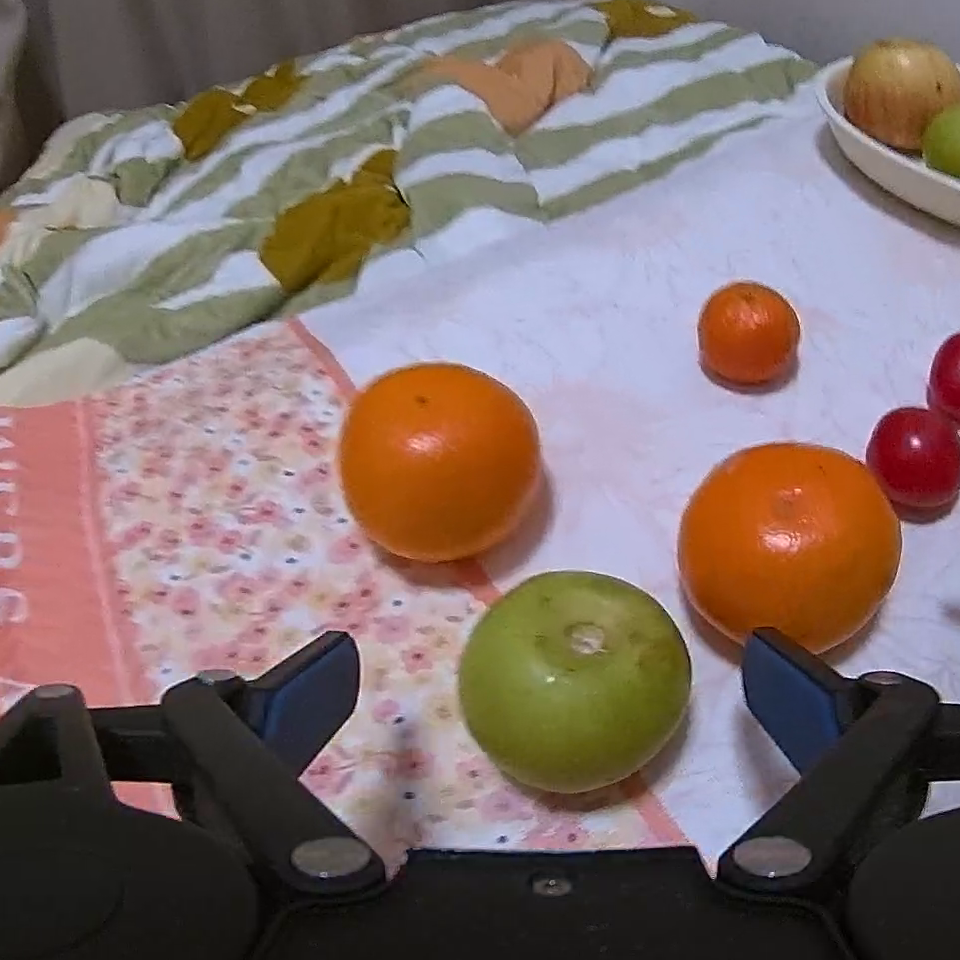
Does the small mandarin at (749,334) have a width smaller than 2.5 inches?
[A] Yes [B] No
A
Find the pink floral towel at (170,496) in the image. Is the small mandarin at (749,334) to the right or left of it?
[A] right [B] left
A
In the wrist camera image, which vertical direction is the pink floral towel at (170,496) from the green apple at (576,681)? Choose down or up.
[A] up [B] down
A
in the frame, does the small mandarin at (749,334) sit left or right of the green apple at (576,681)?
[A] right [B] left
A
Relative to where the green apple at (576,681) is, is the small mandarin at (749,334) farther from the lens or closer to it?
[A] closer [B] farther
B
If you start at the small mandarin at (749,334) and move toward the green apple at (576,681) in the picture, do you go down or up?
[A] up [B] down
B
Compared with 1 inch, is the green apple at (576,681) wider?
[A] Yes [B] No
A
The pink floral towel at (170,496) stays put; to reach it, must the green apple at (576,681) move farther from the camera or closer to it?
[A] farther [B] closer
A
